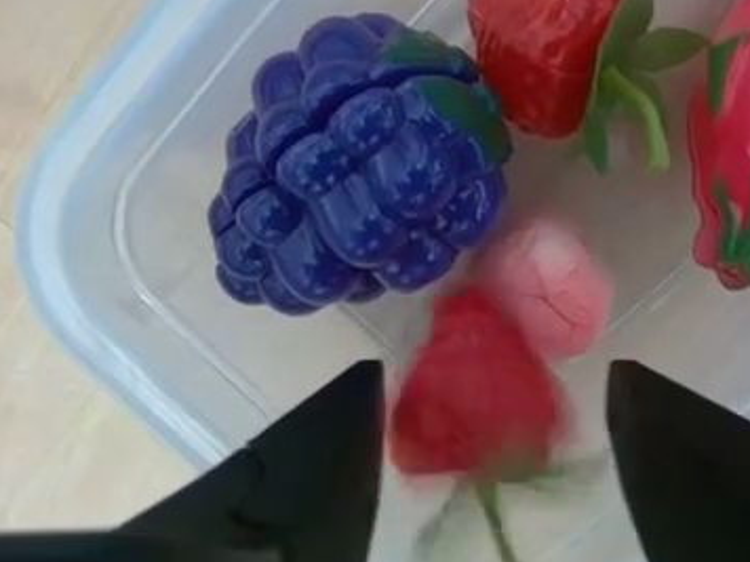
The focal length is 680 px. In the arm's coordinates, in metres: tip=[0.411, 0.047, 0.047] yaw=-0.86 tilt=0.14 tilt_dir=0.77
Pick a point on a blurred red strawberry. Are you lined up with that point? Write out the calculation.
Blurred red strawberry: pixel (477, 394)
Where the gripper would land: (502, 396)
Gap right in the image ~ -0.004 m
Gap up in the image ~ 0.003 m
Image right, in the arm's axes = (cos(yaw), sin(yaw)) = (cos(-0.86), sin(-0.86)) = (0.652, -0.758)
Image up, in the arm's axes = (-sin(yaw), cos(yaw)) = (0.758, 0.652)
Move = gap right * image right + gap up * image up = -0.004 * (0.652, -0.758) + 0.003 * (0.758, 0.652) = (0.000, 0.005) m
Goal = tip + move = (0.411, 0.047) + (0.000, 0.005) = (0.411, 0.052) m
Length of the move = sqrt(0.000**2 + 0.005**2) = 0.005 m
Lined up (within 0.02 m)? 0.005 < 0.02, so yes
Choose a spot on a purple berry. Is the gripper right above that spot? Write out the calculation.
Purple berry: pixel (350, 161)
Where the gripper would land: (502, 396)
Gap right in the image ~ -0.023 m
Gap up in the image ~ 0.037 m
Image right, in the arm's axes = (cos(yaw), sin(yaw)) = (cos(-0.86), sin(-0.86)) = (0.652, -0.758)
Image up, in the arm's axes = (-sin(yaw), cos(yaw)) = (0.758, 0.652)
Move = gap right * image right + gap up * image up = -0.023 * (0.652, -0.758) + 0.037 * (0.758, 0.652) = (0.013, 0.042) m
Goal = tip + move = (0.411, 0.047) + (0.013, 0.042) = (0.424, 0.089) m
Length of the move = sqrt(0.013**2 + 0.042**2) = 0.044 m
Lined up (within 0.02 m)? 0.044 >= 0.02, so no
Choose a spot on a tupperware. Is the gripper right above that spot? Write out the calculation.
Tupperware: pixel (121, 209)
Where the gripper would land: (502, 396)
Gap right in the image ~ -0.084 m
Gap up in the image ~ 0.025 m
Image right, in the arm's axes = (cos(yaw), sin(yaw)) = (cos(-0.86), sin(-0.86)) = (0.652, -0.758)
Image up, in the arm's axes = (-sin(yaw), cos(yaw)) = (0.758, 0.652)
Move = gap right * image right + gap up * image up = -0.084 * (0.652, -0.758) + 0.025 * (0.758, 0.652) = (-0.036, 0.080) m
Goal = tip + move = (0.411, 0.047) + (-0.036, 0.080) = (0.375, 0.127) m
Length of the move = sqrt((-0.036)**2 + 0.080**2) = 0.088 m
Lined up (within 0.02 m)? 0.088 >= 0.02, so no
